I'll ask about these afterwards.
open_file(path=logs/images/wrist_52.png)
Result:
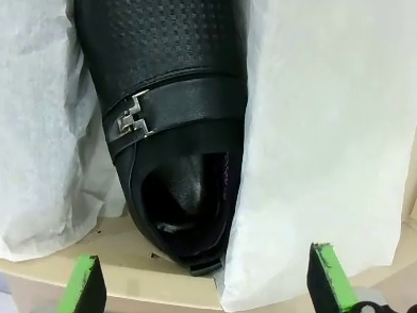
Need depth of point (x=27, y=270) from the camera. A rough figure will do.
around 26 centimetres
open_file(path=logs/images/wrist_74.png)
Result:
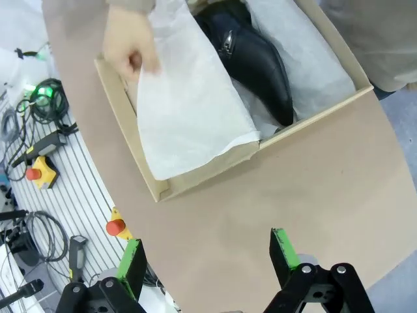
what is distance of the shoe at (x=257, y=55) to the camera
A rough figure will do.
around 34 centimetres
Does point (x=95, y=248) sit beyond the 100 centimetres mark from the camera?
no
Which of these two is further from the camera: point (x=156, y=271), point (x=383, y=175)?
point (x=156, y=271)
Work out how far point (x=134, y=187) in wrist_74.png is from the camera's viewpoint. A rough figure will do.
around 47 centimetres
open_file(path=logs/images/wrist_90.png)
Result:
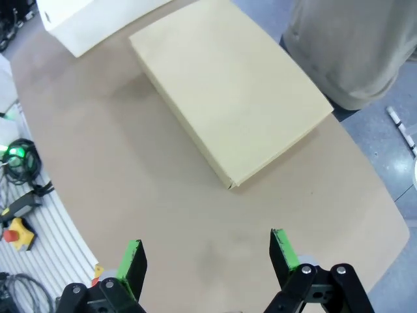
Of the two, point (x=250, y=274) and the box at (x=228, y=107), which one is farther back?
point (x=250, y=274)
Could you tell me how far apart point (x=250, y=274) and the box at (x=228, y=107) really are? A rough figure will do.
around 32 centimetres
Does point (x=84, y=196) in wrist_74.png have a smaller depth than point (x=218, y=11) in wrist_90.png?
no
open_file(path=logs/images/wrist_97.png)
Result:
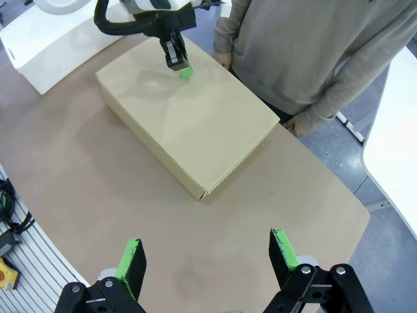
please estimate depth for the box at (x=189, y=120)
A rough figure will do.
around 43 centimetres
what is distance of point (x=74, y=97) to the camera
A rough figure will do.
around 55 centimetres
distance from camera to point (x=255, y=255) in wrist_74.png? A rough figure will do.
around 44 centimetres
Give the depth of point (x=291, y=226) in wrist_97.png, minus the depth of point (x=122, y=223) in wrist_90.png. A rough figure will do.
7 centimetres
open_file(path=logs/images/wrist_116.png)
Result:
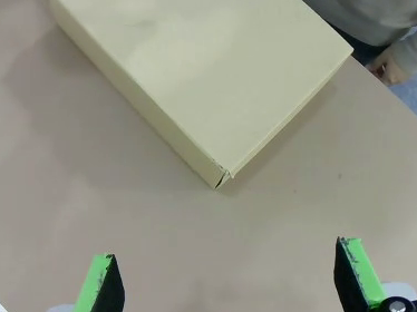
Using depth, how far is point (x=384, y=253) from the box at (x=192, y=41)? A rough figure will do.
around 38 centimetres
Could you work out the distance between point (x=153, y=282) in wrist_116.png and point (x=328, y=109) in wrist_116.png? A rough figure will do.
around 33 centimetres
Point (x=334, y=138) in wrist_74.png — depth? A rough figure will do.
around 41 centimetres
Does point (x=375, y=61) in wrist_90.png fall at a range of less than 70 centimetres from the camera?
yes
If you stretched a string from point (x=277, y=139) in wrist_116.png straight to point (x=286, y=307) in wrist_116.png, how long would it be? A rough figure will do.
around 22 centimetres
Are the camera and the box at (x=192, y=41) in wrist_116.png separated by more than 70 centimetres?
no
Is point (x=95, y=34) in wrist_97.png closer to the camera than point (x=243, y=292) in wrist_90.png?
no
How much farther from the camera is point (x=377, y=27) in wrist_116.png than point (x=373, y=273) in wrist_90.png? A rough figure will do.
26 centimetres
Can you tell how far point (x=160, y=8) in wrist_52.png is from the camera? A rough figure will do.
around 17 centimetres
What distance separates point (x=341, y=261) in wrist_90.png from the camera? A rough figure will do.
around 42 centimetres
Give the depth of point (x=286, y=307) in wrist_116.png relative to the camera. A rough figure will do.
around 49 centimetres
